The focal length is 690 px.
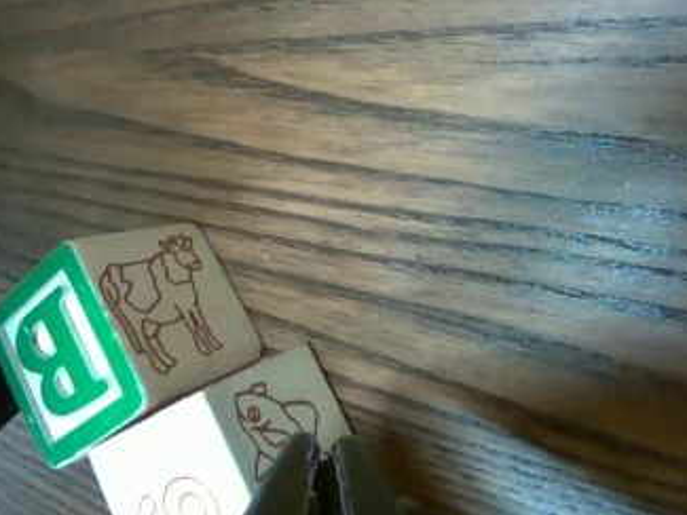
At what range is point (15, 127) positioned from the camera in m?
0.16

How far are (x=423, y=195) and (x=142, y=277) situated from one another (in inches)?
1.89

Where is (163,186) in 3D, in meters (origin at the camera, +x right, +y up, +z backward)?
(-0.036, 0.014, -0.135)

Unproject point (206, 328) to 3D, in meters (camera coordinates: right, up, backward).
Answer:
(-0.024, -0.012, -0.117)

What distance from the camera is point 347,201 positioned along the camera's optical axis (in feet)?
0.38

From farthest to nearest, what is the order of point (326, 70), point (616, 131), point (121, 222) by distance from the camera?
point (121, 222) → point (326, 70) → point (616, 131)

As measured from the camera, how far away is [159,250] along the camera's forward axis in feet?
0.39

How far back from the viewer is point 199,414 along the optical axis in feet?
0.32

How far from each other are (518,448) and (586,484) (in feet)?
0.03

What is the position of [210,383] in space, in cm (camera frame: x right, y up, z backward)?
(-2.2, -2.0, -11.2)

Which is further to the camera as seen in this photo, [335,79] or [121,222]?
[121,222]

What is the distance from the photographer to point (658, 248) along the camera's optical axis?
0.306 feet

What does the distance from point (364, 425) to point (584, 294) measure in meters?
0.04

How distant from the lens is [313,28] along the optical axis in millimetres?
114

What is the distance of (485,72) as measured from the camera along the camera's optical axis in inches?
3.98

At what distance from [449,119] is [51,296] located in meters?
0.07

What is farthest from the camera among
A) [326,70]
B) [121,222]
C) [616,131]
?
[121,222]

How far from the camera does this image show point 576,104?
3.76 inches

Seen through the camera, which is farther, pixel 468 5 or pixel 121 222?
pixel 121 222

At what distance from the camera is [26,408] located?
0.12 metres
